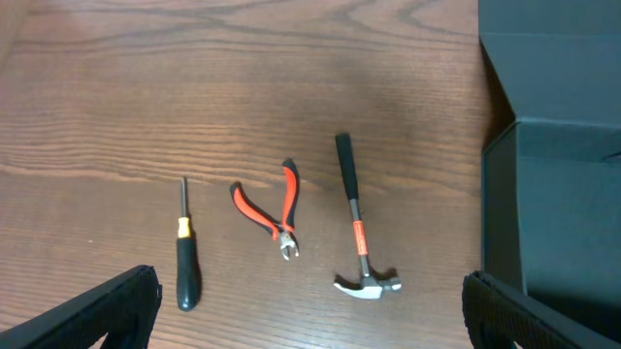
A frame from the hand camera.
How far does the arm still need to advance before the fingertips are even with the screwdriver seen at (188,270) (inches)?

~7.4 inches

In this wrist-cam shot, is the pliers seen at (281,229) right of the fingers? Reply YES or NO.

NO

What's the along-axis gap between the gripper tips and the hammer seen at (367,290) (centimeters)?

~16.0 centimeters

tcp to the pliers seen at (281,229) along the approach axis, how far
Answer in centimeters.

~21.6 centimeters

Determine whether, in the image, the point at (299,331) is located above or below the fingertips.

Below

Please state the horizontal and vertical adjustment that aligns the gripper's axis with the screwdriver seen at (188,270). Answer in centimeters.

13.4 centimeters to the left, 17.1 centimeters down

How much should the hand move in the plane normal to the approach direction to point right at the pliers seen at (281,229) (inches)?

1.3 inches to the left, 5.3 inches down

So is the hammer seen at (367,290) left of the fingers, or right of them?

Right

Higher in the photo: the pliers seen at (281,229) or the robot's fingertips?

The pliers seen at (281,229)

